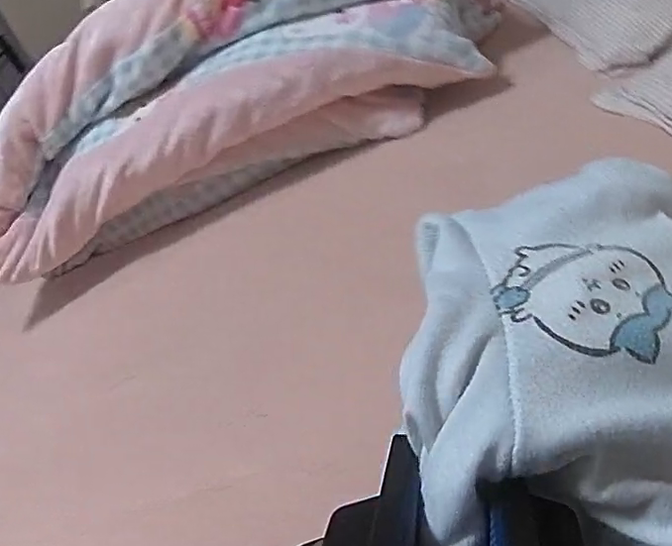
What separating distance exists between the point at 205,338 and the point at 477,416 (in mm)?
555

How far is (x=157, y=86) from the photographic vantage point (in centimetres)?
80.1

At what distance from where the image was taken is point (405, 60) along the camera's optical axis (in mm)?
658

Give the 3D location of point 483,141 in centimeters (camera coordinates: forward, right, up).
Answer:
(62.4, 15.4, 14.2)

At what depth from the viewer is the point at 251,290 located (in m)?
0.653

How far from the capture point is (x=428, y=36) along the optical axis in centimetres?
65.5

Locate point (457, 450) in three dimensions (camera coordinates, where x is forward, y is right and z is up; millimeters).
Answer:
(103, 21, -32)

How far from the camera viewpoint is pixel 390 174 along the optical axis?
0.676 meters

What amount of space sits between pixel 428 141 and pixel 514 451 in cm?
62.2

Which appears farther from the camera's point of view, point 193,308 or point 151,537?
point 193,308

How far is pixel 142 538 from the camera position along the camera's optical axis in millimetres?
467

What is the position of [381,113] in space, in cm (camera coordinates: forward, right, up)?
(71.9, 5.1, 19.4)

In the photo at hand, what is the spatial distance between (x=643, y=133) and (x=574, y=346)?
0.472 metres

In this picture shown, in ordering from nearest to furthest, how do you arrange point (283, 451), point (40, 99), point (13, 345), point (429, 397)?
point (429, 397) → point (283, 451) → point (40, 99) → point (13, 345)

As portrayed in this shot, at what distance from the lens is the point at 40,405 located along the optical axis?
751mm

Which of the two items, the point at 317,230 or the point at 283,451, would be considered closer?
the point at 283,451

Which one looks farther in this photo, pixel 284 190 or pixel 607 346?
pixel 284 190

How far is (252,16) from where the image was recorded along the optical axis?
0.716 m

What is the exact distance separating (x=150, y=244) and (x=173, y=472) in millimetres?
493

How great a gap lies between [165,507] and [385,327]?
246mm

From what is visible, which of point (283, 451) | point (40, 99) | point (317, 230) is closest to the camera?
point (283, 451)

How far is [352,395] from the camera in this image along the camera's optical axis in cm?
45.6

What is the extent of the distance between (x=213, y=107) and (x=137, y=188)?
17.2 cm
